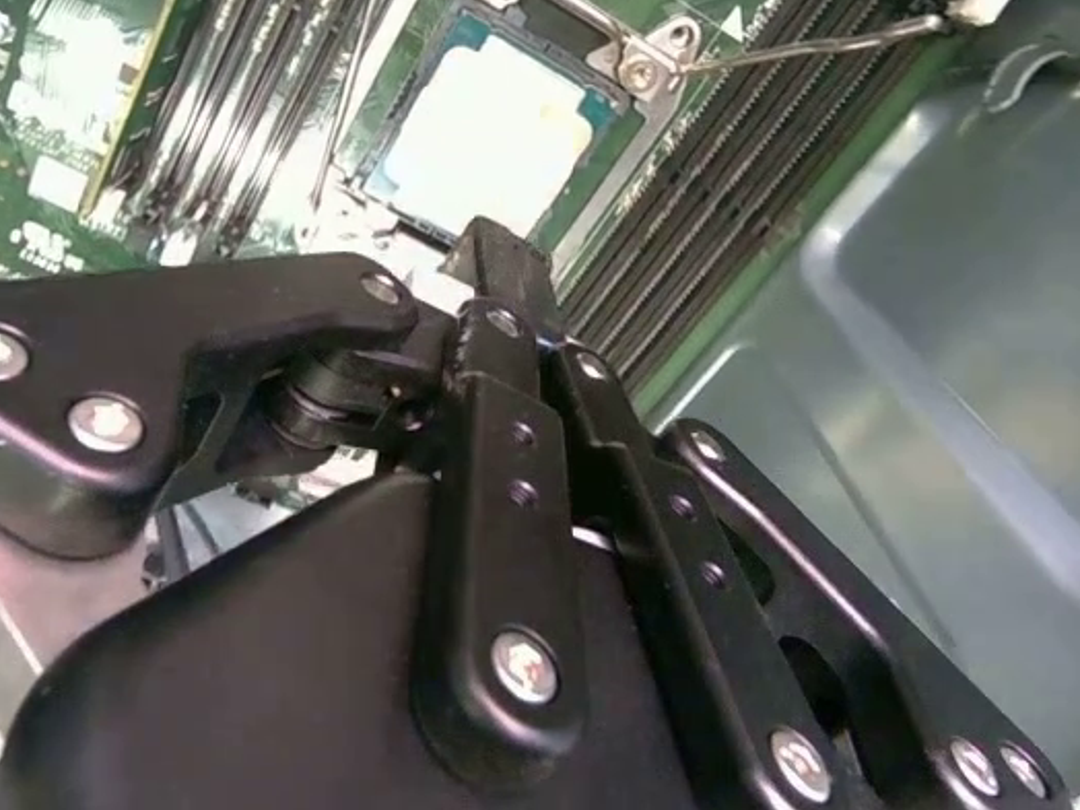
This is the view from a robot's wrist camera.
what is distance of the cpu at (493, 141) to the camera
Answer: 8.2 in or so.
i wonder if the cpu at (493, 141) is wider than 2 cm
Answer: Yes
